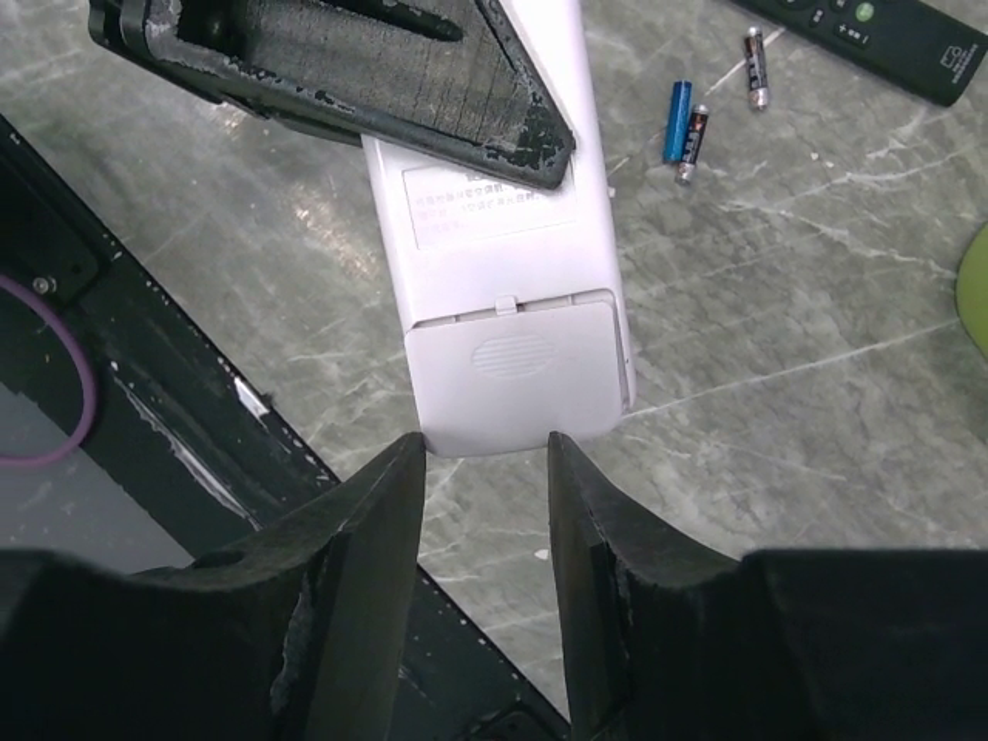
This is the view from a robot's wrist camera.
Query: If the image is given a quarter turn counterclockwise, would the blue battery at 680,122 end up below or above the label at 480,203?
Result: above
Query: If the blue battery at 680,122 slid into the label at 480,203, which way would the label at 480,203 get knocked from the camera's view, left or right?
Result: left
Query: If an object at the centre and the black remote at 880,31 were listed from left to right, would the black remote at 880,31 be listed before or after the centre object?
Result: after
